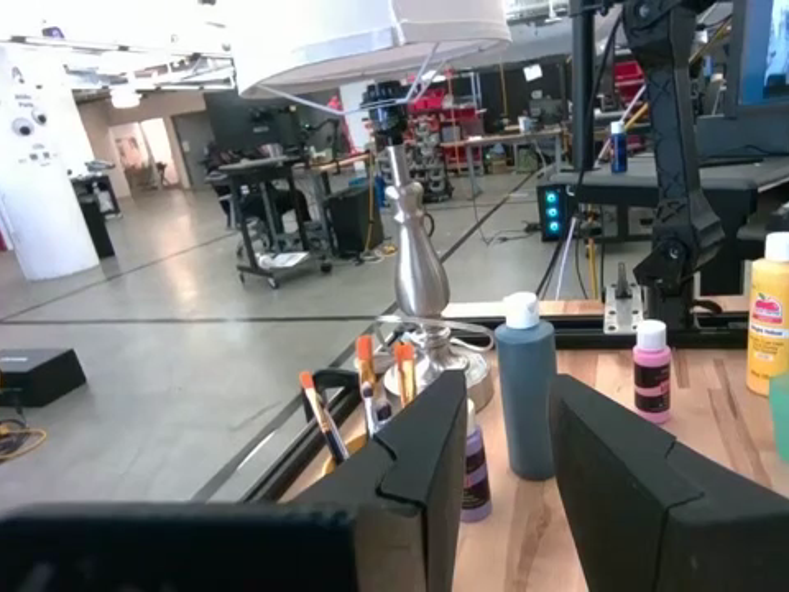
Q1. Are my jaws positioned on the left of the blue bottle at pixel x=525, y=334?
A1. yep

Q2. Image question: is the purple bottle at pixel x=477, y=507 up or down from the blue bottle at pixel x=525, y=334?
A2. down

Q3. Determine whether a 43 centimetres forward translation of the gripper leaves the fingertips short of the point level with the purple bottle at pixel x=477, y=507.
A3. nope

